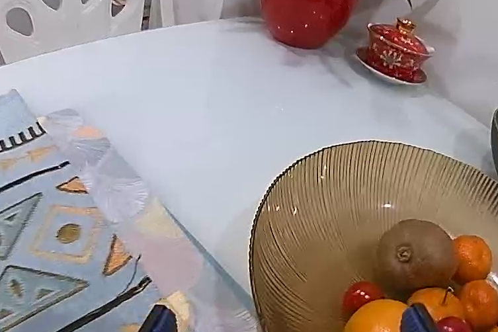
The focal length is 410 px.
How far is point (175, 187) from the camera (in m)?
0.33
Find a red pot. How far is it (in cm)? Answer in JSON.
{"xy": [302, 16], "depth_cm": 55.9}
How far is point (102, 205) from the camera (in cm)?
27.4
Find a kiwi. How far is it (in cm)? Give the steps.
Location: (416, 252)
Endpoints: (406, 219), (419, 288)
Apparent size = √((419 - 406)² + (288 - 219)²) = 70 px
Actual size ≈ 4.9 cm
Distance from the camera = focal length · actual size / apparent size = 410 · 4.9 / 70 = 28.7 cm
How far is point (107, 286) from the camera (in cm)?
23.2
